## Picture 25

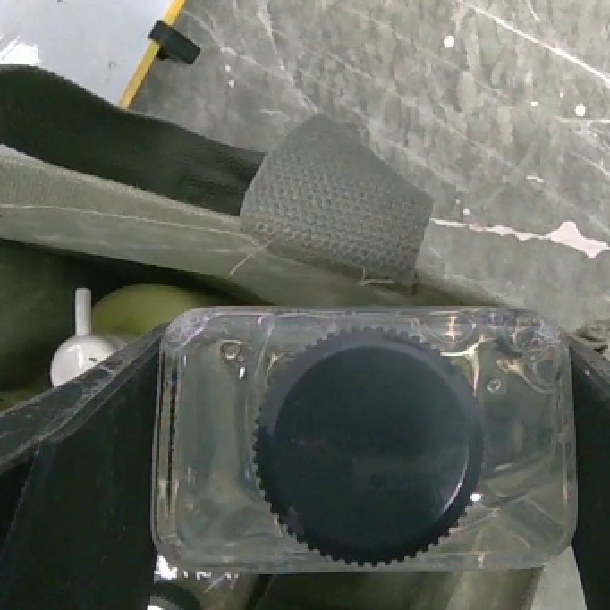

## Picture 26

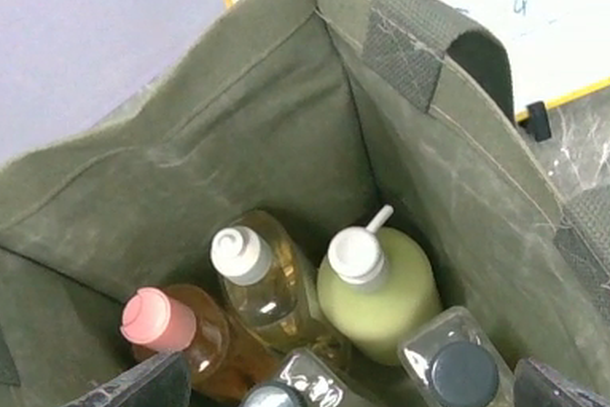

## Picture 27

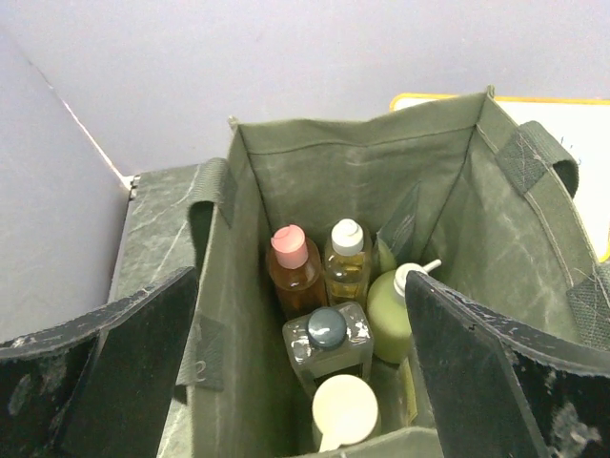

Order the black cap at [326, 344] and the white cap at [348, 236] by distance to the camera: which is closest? The black cap
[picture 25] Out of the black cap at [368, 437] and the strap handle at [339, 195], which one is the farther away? The strap handle
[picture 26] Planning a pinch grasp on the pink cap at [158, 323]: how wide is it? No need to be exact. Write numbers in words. Forty-one millimetres
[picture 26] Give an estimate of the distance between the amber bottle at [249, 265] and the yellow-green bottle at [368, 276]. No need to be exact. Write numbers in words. Sixty-eight millimetres
